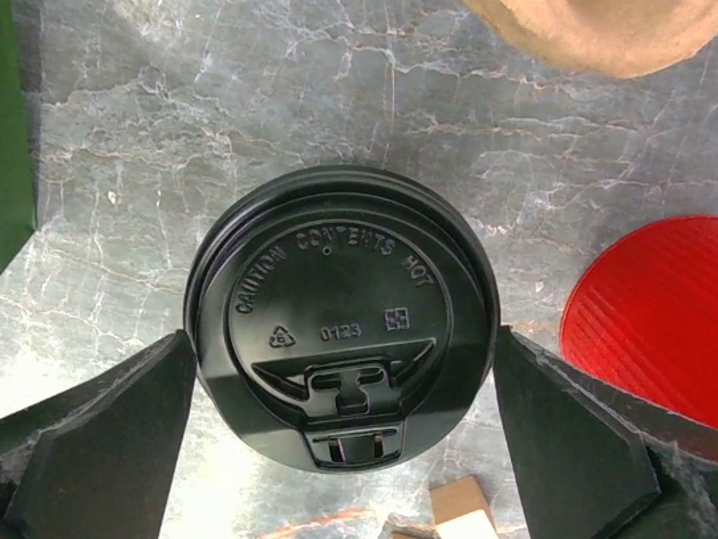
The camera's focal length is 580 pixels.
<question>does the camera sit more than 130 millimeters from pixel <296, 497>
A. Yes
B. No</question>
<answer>A</answer>
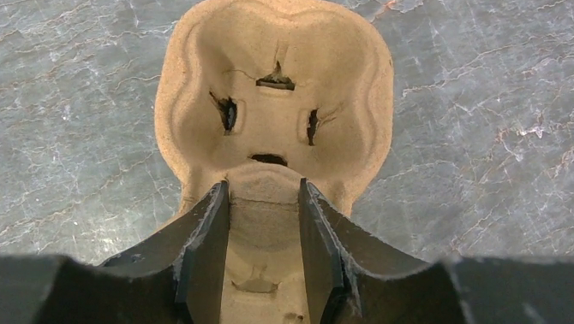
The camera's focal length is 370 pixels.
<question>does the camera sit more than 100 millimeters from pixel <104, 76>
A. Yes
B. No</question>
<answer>A</answer>
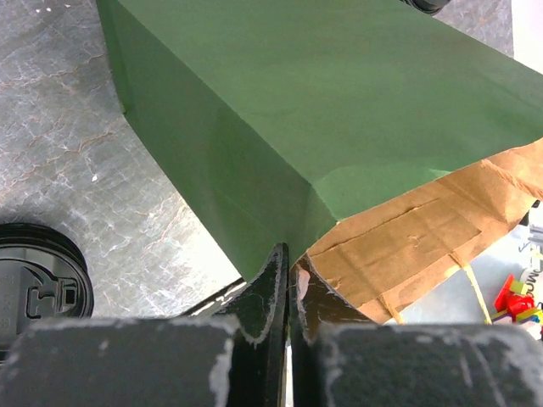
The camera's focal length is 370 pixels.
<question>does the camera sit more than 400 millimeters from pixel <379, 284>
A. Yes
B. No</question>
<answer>B</answer>
